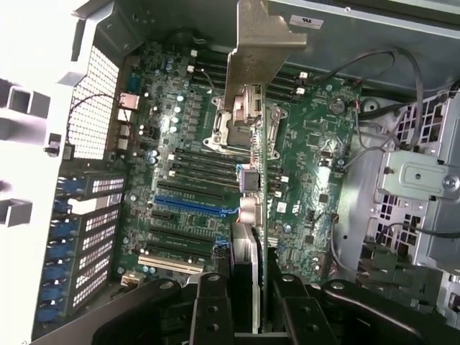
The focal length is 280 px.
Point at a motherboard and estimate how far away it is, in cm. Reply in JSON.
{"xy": [182, 150], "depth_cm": 37.4}
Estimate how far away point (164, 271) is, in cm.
38.1
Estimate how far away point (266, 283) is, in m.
0.11
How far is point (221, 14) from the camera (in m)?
0.29
